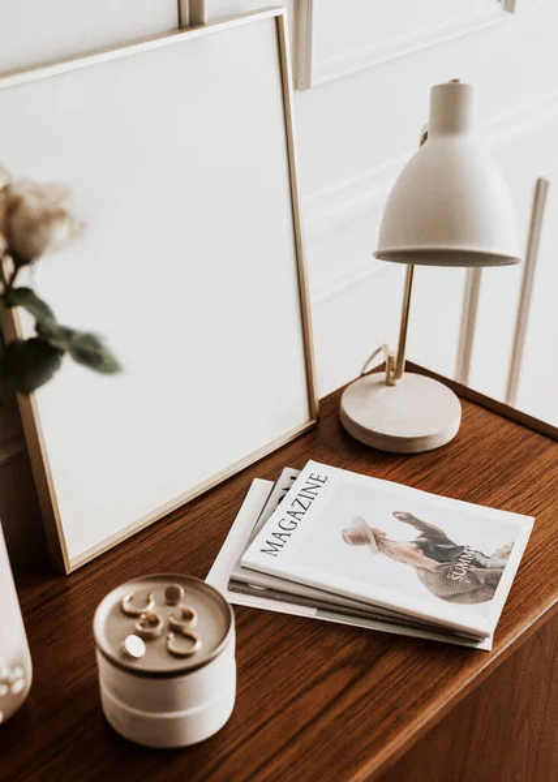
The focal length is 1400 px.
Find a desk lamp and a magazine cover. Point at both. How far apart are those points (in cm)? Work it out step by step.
Desk lamp: pixel (432, 233), depth ≈ 139.4 cm
Magazine cover: pixel (393, 548), depth ≈ 141.3 cm
Gap in the image plane ≈ 31.8 cm
Depth gap = 141.3 - 139.4 = 1.9 cm
Straight-line distance = √(gap in the image plane² + depth gap²) = √(31.8² + 1.9²) = 31.9 cm
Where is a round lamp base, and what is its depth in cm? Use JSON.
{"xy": [400, 413], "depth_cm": 161.4}
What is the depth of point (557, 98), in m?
2.016
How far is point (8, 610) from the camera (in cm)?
121.0
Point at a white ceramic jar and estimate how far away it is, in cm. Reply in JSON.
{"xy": [166, 660], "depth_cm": 118.6}
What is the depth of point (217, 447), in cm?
150.2
